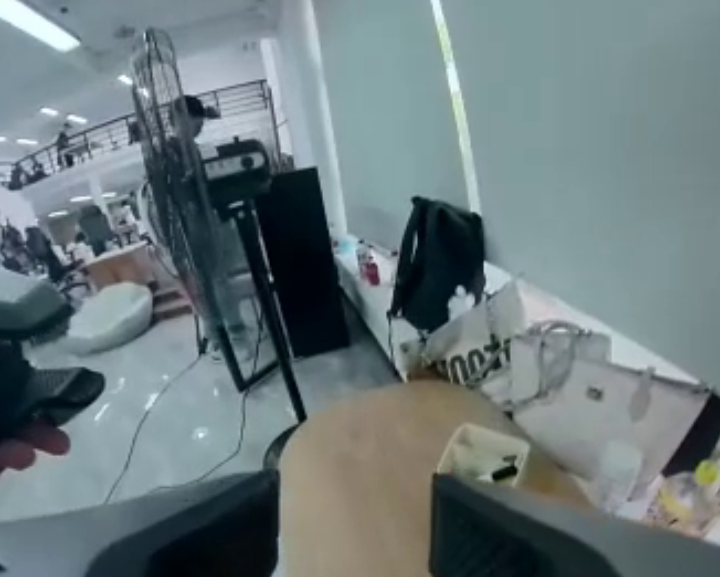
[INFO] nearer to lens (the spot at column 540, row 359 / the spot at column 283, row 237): the spot at column 540, row 359
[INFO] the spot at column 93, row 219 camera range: 4.0 metres
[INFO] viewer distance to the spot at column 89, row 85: 2.9 metres
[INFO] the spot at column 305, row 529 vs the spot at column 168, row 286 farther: the spot at column 168, row 286
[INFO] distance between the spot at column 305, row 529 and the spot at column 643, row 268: 0.8 metres
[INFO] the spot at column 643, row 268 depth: 0.5 metres
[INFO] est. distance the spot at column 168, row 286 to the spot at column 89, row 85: 2.6 metres
